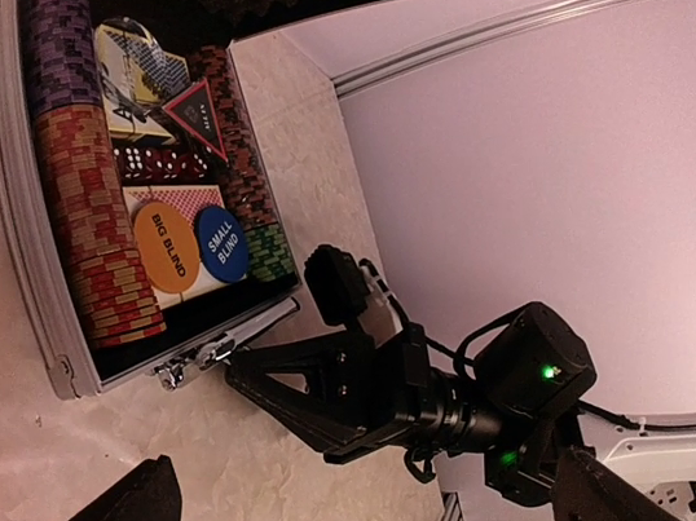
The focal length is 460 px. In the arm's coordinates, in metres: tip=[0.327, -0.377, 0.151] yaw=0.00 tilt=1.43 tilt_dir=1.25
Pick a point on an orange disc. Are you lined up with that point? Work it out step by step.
Orange disc: pixel (168, 247)
Going straight down, the gripper lands at: (46, 495)
Error right in the picture ≈ 0.003 m
Error up in the picture ≈ 0.129 m
Picture right, in the arm's axes = (cos(yaw), sin(yaw)) = (cos(0.00), sin(0.00)) = (1.000, 0.000)
Picture up, in the arm's axes = (-sin(yaw), cos(yaw)) = (0.000, 1.000)
Move = error right × picture right + error up × picture up = 0.003 × (1.000, 0.000) + 0.129 × (0.000, 1.000) = (0.003, 0.129) m
Target = tip + move = (0.327, -0.377) + (0.003, 0.129) = (0.330, -0.248) m
Distance to move = √(0.003² + 0.129²) = 0.129 m
Lined up (within 0.02 m)? 0.129 ≥ 0.02, so no
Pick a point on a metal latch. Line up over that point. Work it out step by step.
Metal latch: pixel (183, 369)
Going straight down, the gripper lands at: (46, 495)
Error right in the picture ≈ 0.039 m
Error up in the picture ≈ 0.079 m
Picture right, in the arm's axes = (cos(yaw), sin(yaw)) = (cos(0.00), sin(0.00)) = (1.000, 0.000)
Picture up, in the arm's axes = (-sin(yaw), cos(yaw)) = (0.000, 1.000)
Move = error right × picture right + error up × picture up = 0.039 × (1.000, 0.000) + 0.079 × (0.000, 1.000) = (0.039, 0.079) m
Target = tip + move = (0.327, -0.377) + (0.039, 0.079) = (0.366, -0.298) m
Distance to move = √(0.039² + 0.079²) = 0.088 m
Lined up to begin with (within 0.02 m)? 0.088 ≥ 0.02, so no
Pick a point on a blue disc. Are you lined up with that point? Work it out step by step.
Blue disc: pixel (223, 246)
Going straight down, the gripper lands at: (46, 495)
Error right in the picture ≈ 0.035 m
Error up in the picture ≈ 0.156 m
Picture right, in the arm's axes = (cos(yaw), sin(yaw)) = (cos(0.00), sin(0.00)) = (1.000, 0.000)
Picture up, in the arm's axes = (-sin(yaw), cos(yaw)) = (0.000, 1.000)
Move = error right × picture right + error up × picture up = 0.035 × (1.000, 0.000) + 0.156 × (0.000, 1.000) = (0.035, 0.156) m
Target = tip + move = (0.327, -0.377) + (0.035, 0.156) = (0.362, -0.221) m
Distance to move = √(0.035² + 0.156²) = 0.160 m
Lined up (within 0.02 m)? 0.160 ≥ 0.02, so no
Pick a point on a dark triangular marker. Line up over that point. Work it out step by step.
Dark triangular marker: pixel (192, 107)
Going straight down, the gripper lands at: (46, 495)
Error right in the picture ≈ -0.028 m (measured in the arm's xy plane; from this camera angle, the point appears right of the landing spot)
Error up in the picture ≈ 0.219 m
Picture right, in the arm's axes = (cos(yaw), sin(yaw)) = (cos(0.00), sin(0.00)) = (1.000, 0.000)
Picture up, in the arm's axes = (-sin(yaw), cos(yaw)) = (0.000, 1.000)
Move = error right × picture right + error up × picture up = -0.028 × (1.000, 0.000) + 0.219 × (0.000, 1.000) = (-0.028, 0.219) m
Target = tip + move = (0.327, -0.377) + (-0.028, 0.219) = (0.299, -0.158) m
Distance to move = √((-0.028)² + 0.219²) = 0.221 m
Lined up to begin with (within 0.02 m)? 0.221 ≥ 0.02, so no
